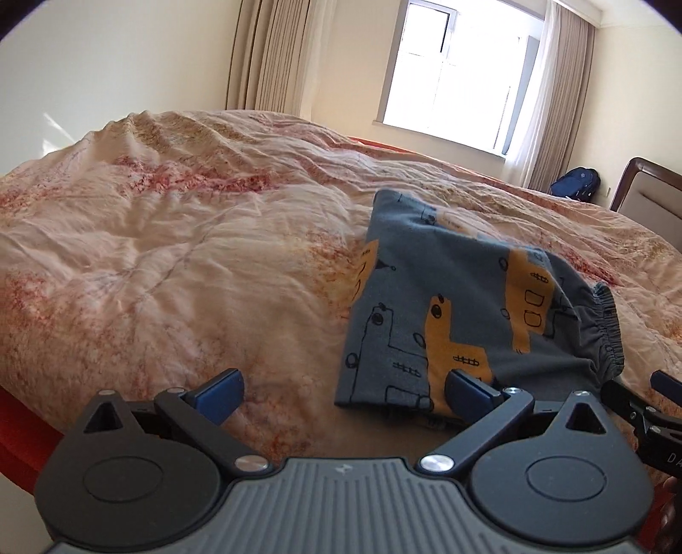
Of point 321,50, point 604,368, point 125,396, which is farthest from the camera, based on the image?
point 321,50

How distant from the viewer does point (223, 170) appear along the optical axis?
374 millimetres

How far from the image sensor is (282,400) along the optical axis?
0.148 meters

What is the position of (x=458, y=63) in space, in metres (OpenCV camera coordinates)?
(1.219, -2.496, 2.556)

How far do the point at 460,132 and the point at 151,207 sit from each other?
11.508ft

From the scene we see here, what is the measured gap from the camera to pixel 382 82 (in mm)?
2256

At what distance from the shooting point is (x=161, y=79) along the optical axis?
1338 mm

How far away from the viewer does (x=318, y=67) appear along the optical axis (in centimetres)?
211.6

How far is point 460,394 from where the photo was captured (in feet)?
0.394

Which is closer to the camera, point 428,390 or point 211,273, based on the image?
point 428,390

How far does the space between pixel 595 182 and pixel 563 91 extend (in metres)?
0.947

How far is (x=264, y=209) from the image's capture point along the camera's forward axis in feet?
0.970

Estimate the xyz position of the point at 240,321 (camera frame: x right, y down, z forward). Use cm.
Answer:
(-5.8, 1.4, 17.1)

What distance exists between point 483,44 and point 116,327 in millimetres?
3909

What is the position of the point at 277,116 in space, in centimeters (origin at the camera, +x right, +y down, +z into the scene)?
(-16.2, -43.0, 66.2)

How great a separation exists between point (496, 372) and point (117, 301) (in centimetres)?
22.9

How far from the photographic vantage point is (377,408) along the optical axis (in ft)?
0.496

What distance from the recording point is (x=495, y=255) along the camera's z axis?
0.680 ft

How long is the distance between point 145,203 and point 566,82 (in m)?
3.289

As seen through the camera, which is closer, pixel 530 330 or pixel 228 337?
pixel 228 337

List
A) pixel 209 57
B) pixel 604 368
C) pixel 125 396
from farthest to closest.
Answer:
pixel 209 57 > pixel 604 368 > pixel 125 396

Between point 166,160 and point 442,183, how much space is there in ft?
1.446
